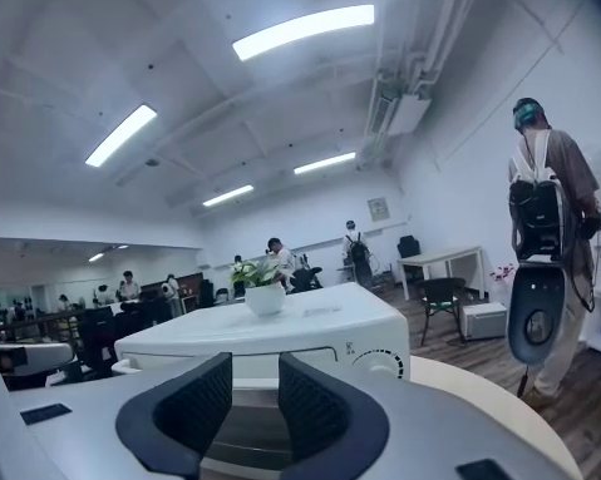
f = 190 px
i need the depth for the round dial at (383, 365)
Roughly 0.150 meters.
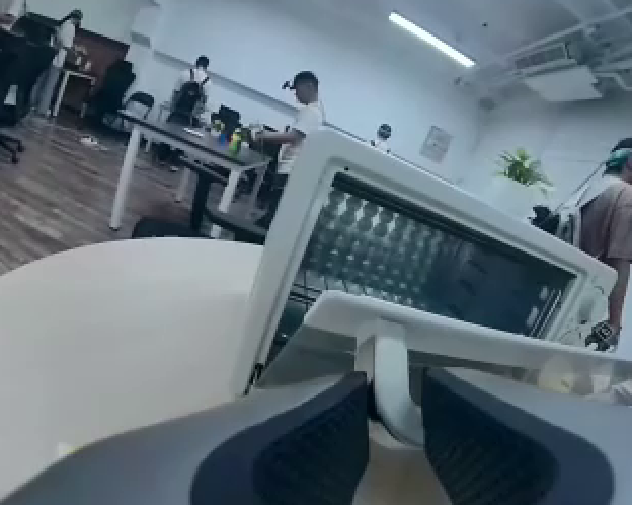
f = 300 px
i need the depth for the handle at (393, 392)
Roughly 0.108 meters.
